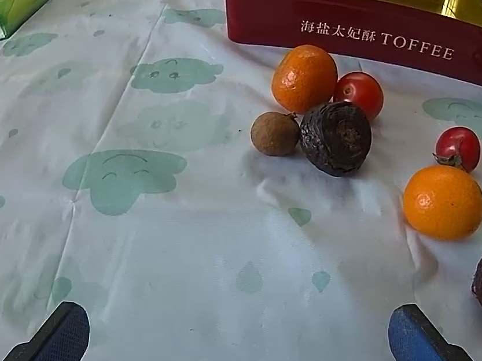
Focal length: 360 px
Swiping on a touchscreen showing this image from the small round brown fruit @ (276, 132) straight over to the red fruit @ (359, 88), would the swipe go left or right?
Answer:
Right
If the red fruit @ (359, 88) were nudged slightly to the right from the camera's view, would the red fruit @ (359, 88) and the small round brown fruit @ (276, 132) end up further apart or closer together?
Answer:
Further apart
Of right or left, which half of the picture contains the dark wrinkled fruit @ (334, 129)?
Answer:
Right
